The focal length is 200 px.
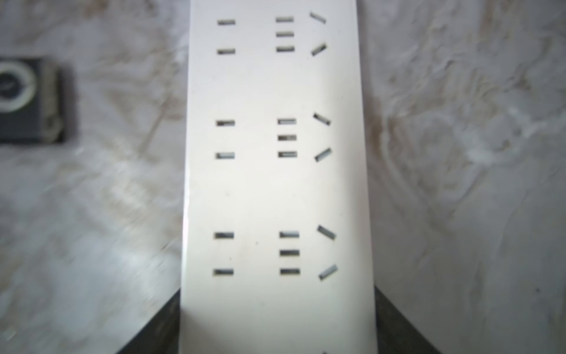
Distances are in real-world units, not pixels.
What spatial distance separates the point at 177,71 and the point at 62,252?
111 mm

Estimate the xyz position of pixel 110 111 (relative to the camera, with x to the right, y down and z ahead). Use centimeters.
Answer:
(-9.4, -3.4, 11.1)

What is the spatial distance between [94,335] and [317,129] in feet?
0.50

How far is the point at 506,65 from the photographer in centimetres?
14.3

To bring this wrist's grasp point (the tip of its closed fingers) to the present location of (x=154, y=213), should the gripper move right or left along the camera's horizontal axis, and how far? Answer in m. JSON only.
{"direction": "left", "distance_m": 0.071}

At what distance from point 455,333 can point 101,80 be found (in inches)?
10.36

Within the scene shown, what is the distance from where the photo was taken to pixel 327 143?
83 mm

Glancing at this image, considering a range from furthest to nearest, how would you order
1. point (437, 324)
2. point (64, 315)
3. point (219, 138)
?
point (437, 324) > point (64, 315) > point (219, 138)

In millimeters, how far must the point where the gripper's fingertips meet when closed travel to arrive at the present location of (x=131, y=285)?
83

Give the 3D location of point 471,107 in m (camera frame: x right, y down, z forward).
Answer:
(0.135, -0.044, 0.139)

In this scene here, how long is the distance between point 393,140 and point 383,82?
37mm

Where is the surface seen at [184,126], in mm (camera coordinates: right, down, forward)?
(-55, -26, 115)

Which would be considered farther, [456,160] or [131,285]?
[456,160]

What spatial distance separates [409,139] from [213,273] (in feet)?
0.45

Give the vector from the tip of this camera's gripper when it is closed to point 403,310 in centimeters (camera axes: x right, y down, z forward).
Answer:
(8.0, 3.0, 3.2)

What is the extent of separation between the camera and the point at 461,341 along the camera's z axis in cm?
13.2

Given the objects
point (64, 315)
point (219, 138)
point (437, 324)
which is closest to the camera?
point (219, 138)

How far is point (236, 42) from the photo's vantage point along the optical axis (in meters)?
0.09

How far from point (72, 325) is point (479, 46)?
30.1 cm

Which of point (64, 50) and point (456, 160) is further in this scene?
point (456, 160)

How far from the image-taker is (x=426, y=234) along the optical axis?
0.430ft

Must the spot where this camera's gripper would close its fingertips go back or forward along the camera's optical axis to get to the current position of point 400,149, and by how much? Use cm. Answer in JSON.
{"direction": "forward", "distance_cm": 3.6}

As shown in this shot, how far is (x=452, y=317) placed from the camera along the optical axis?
132 mm

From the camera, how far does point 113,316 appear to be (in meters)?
0.11

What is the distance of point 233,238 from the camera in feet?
0.25

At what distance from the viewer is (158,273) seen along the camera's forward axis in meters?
0.11
